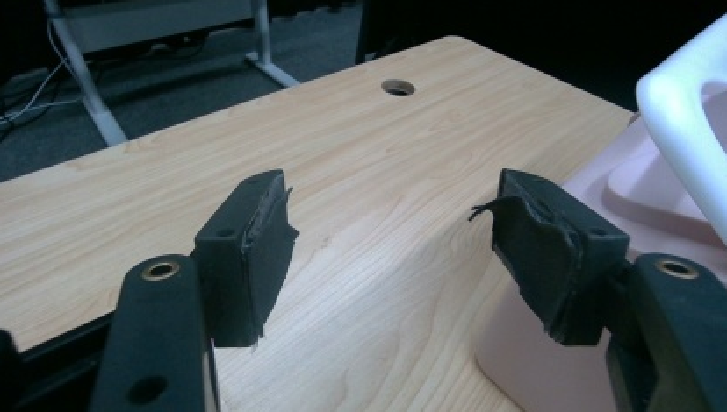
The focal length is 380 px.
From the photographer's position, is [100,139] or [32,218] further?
[100,139]

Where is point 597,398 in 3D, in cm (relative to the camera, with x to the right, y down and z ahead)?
(12.2, 10.0, 19.6)

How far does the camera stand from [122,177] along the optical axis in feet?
1.225

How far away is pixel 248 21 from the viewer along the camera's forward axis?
2095 mm

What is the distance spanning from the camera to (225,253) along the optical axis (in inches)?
2.93

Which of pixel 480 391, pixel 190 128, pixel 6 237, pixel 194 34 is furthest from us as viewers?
pixel 194 34

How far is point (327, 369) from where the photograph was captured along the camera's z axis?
0.862 feet

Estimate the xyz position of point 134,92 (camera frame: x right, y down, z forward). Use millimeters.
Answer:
(-991, -494, 1637)

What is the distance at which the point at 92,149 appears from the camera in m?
1.363

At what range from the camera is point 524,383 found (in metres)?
0.237

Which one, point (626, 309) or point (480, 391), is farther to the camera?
point (480, 391)

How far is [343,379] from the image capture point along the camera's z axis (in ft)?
0.849

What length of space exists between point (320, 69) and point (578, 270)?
1.999 m

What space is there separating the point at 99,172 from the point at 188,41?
6.101 feet

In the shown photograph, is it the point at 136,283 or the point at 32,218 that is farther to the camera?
the point at 32,218

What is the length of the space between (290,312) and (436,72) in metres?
0.455

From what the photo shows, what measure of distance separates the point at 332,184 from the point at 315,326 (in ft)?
0.517

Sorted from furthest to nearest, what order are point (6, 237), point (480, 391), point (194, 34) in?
point (194, 34) > point (6, 237) > point (480, 391)

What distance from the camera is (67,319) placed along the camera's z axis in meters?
0.270

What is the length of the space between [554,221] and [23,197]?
1.443ft

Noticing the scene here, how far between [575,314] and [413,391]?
20.7cm

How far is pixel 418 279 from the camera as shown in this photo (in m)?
0.322

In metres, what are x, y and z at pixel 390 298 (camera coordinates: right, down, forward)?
(0.022, 0.075, 0.306)
